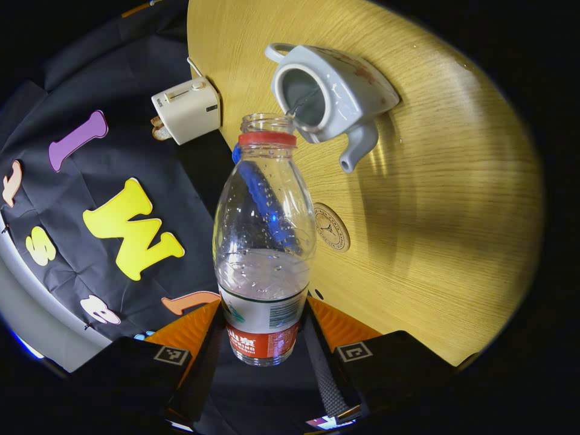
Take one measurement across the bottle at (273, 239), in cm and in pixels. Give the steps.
Real size ≈ 5.5 cm
Opposite edges: (213, 239), (315, 239)
Apparent size = 315 - 213 = 102 px
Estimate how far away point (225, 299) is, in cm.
10.7
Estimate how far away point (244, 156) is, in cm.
9.5
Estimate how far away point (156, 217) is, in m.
0.588
